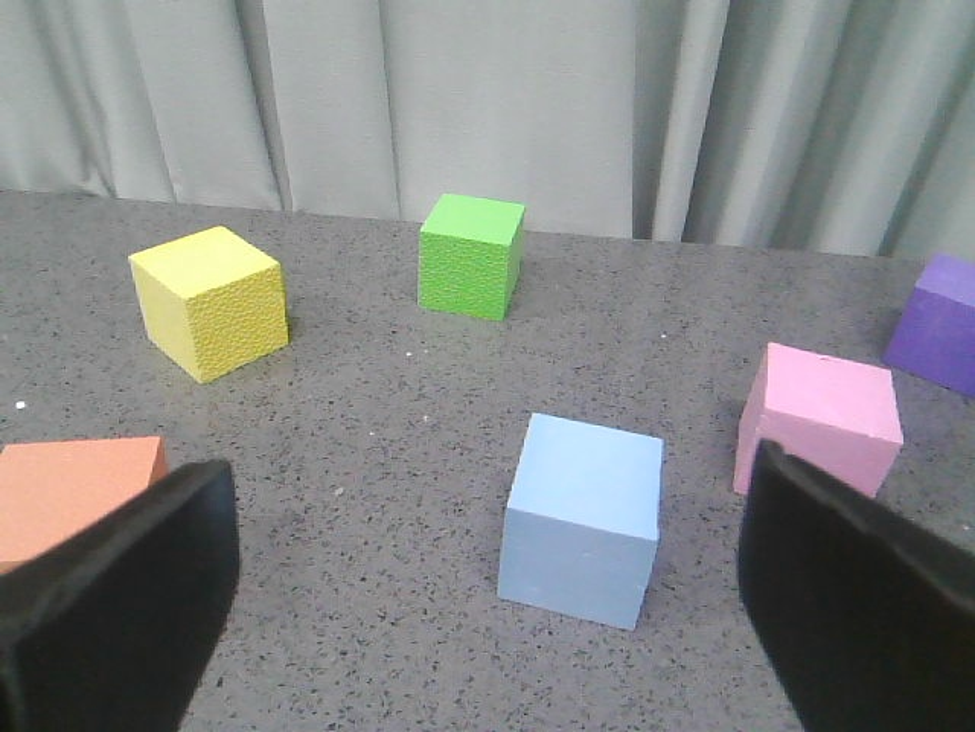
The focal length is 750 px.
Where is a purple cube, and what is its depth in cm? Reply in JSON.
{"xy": [933, 343], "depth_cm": 47.6}
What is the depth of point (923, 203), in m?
0.638
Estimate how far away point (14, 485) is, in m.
0.289
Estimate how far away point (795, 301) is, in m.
0.563
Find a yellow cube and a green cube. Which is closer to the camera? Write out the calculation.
Yellow cube: pixel (210, 290), depth ≈ 41.6 cm
Green cube: pixel (468, 235), depth ≈ 48.4 cm
Compare the depths: 41.6 < 48.4
Answer: yellow cube
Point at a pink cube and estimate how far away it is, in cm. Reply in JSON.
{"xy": [827, 407], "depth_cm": 36.6}
